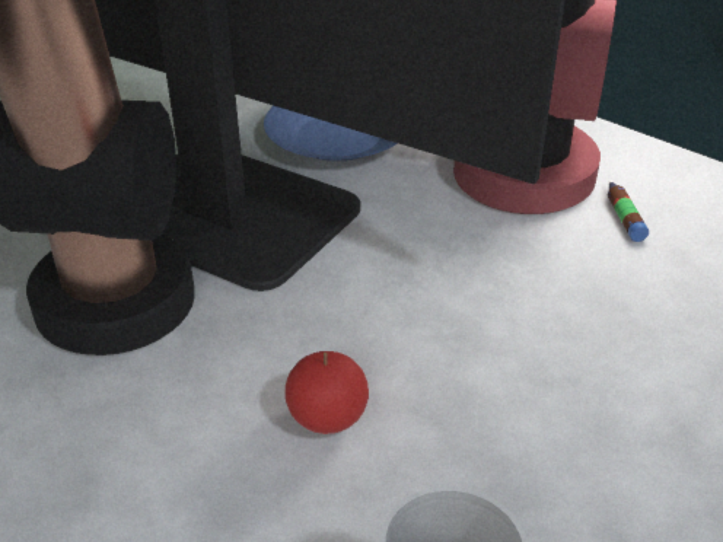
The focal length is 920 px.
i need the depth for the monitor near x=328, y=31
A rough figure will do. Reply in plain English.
28 inches or so.
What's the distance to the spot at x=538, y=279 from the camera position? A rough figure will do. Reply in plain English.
The camera is 32 inches from the spot at x=538, y=279.
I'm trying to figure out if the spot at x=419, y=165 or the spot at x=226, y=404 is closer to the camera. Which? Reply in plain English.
The spot at x=226, y=404 is closer.
